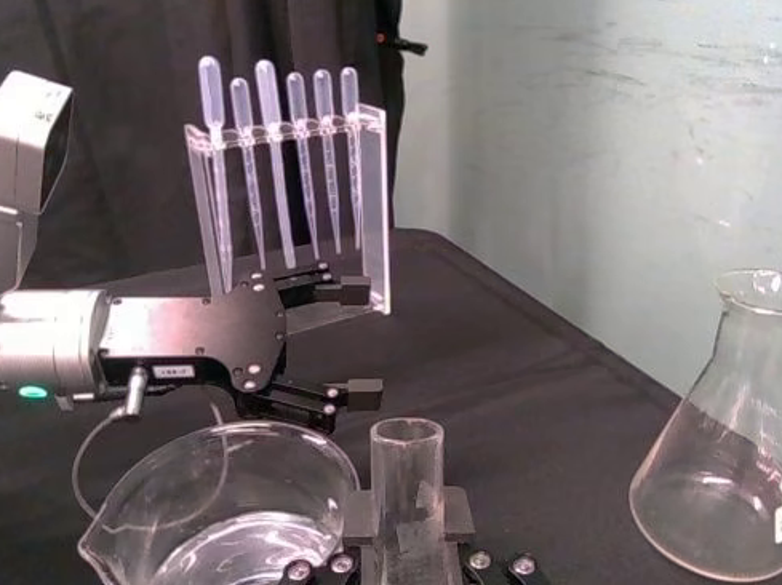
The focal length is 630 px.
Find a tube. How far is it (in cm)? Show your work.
Location: (405, 510)
Endpoints: (375, 528), (444, 527)
Apparent size = √((444 − 375)² + (528 − 527)²) = 69 px
True size ≈ 1.6 cm
Depth = focal length × true size / apparent size = 630 × 1.6 / 69 = 14.6 cm
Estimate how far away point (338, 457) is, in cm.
24.9
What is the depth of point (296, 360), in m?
0.547
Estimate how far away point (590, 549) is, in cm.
34.8
